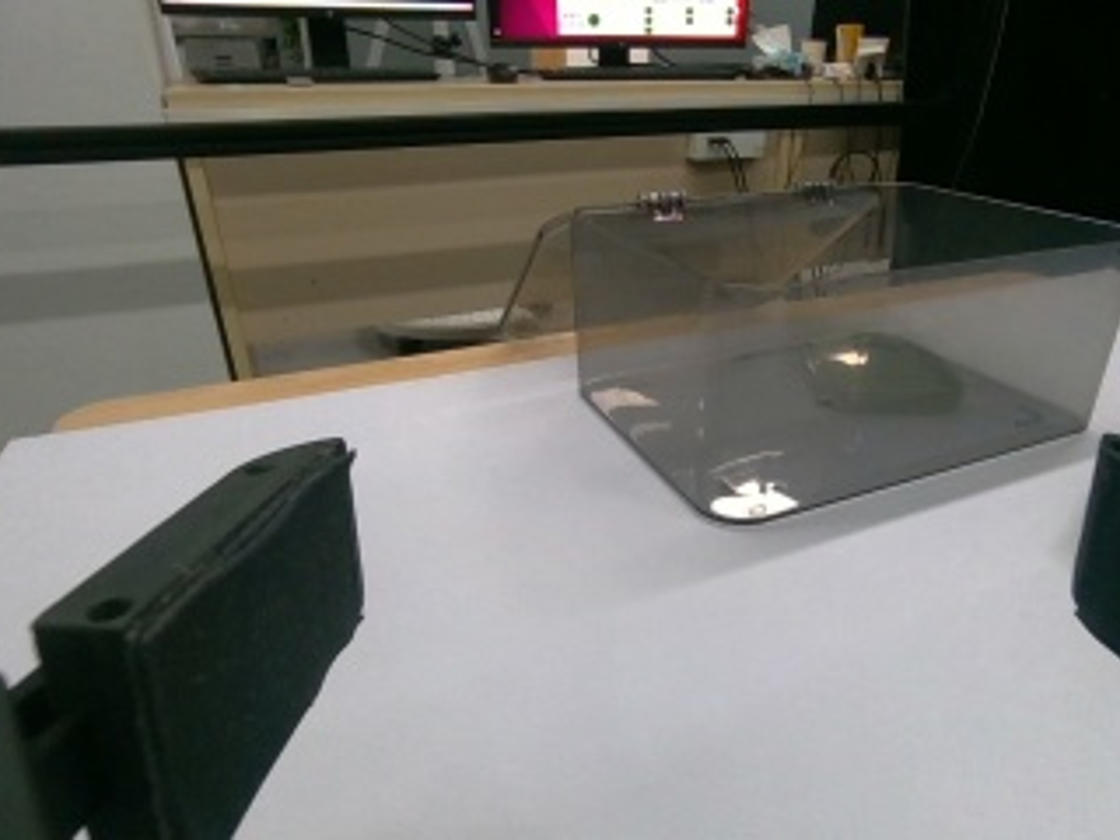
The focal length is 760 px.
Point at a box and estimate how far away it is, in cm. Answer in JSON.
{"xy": [848, 337], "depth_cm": 28.4}
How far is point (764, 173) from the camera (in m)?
1.65
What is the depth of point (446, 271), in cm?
146.6
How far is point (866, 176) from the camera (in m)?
1.76
